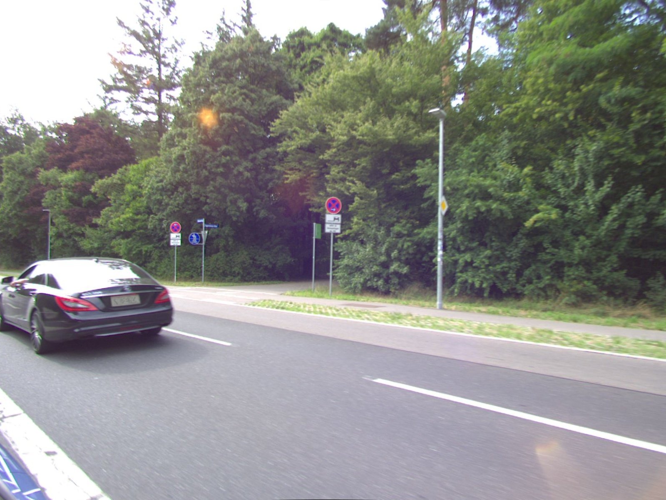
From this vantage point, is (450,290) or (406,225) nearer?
(450,290)

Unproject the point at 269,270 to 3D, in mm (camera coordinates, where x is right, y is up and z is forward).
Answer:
(-3937, -1217, 25883)

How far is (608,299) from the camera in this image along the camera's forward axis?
36.6 ft

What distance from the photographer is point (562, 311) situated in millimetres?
11347

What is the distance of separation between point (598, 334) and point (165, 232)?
24.8 meters

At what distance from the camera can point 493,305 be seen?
505 inches

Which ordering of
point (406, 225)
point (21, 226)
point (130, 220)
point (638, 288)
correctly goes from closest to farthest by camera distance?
1. point (638, 288)
2. point (406, 225)
3. point (130, 220)
4. point (21, 226)

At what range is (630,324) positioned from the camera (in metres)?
9.16

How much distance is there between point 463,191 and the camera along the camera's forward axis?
13752 mm

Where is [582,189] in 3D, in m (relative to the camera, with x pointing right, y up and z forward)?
(7.13, 1.67, 11.98)

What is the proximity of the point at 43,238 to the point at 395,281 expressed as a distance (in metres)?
38.8

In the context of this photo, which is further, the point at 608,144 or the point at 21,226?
the point at 21,226

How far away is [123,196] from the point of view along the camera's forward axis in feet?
98.8

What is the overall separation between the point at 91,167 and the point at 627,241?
35.9 meters

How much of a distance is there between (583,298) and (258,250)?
62.1 ft

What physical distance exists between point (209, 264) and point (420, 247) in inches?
603

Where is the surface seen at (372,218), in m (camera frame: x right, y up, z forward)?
(1.51, 1.17, 15.76)

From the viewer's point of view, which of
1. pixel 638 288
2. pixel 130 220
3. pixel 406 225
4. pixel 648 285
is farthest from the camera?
pixel 130 220

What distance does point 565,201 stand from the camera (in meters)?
12.4

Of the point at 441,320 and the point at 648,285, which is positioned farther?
the point at 648,285

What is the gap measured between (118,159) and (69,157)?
7.51 m

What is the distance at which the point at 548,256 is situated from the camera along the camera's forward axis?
1253 cm

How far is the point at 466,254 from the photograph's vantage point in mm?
13550
